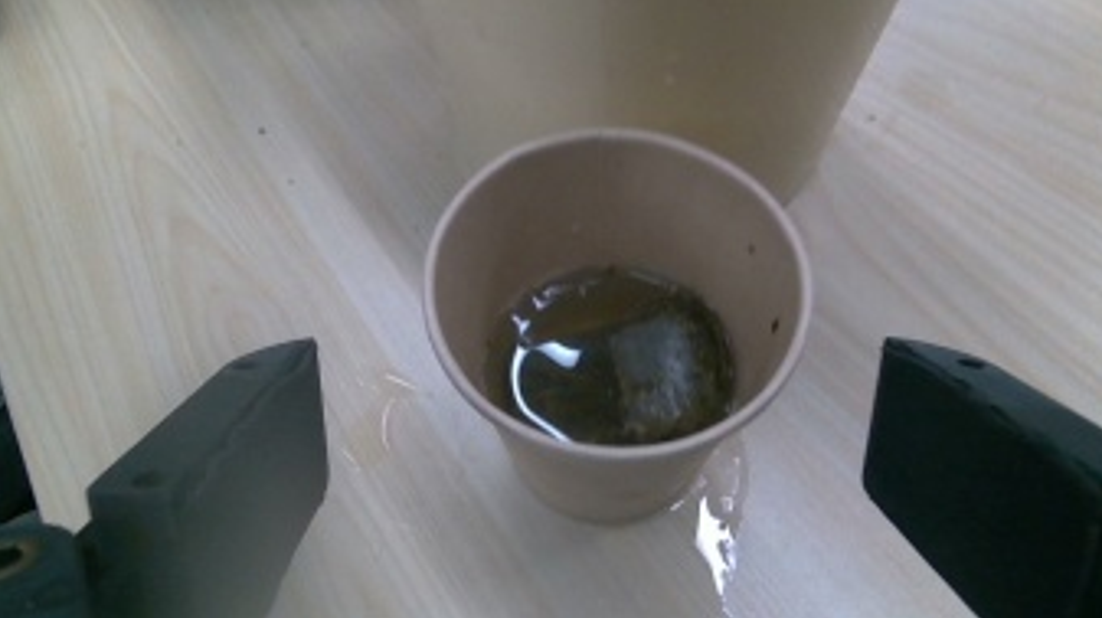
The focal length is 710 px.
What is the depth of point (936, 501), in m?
0.084
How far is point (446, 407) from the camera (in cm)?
21.5
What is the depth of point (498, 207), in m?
0.157
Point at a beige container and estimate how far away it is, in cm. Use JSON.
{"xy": [698, 40], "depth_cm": 15.9}
